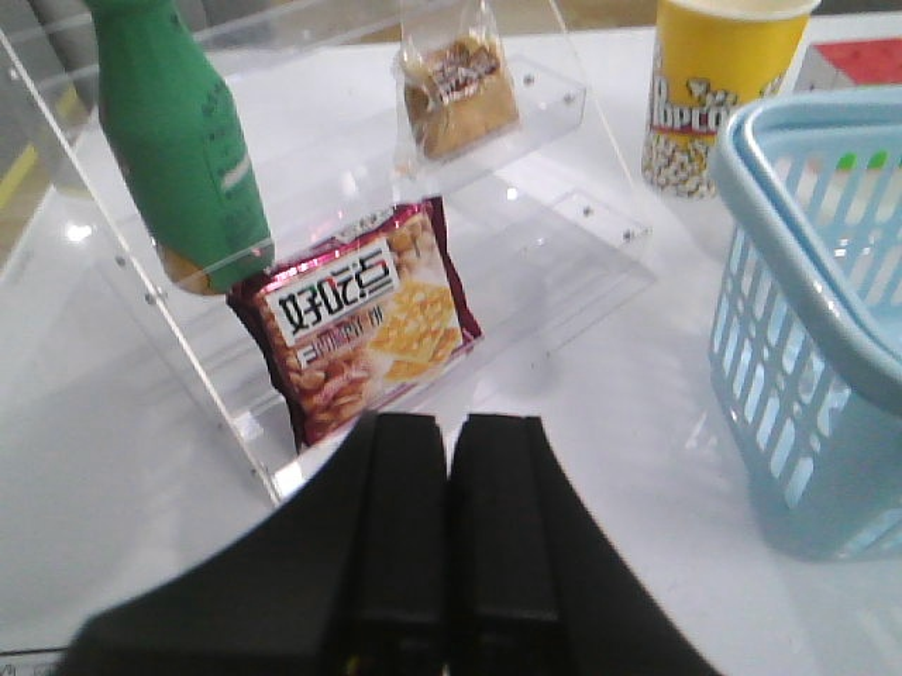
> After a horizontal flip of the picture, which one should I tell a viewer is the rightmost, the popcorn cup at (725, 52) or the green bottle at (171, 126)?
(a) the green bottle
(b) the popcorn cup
a
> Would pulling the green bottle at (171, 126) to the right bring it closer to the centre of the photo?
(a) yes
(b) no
a
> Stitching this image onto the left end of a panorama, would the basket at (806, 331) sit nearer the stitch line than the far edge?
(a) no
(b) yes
b
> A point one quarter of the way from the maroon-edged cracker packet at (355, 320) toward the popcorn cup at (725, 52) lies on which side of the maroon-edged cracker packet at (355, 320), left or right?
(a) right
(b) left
a
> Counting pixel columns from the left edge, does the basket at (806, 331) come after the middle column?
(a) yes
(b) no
a
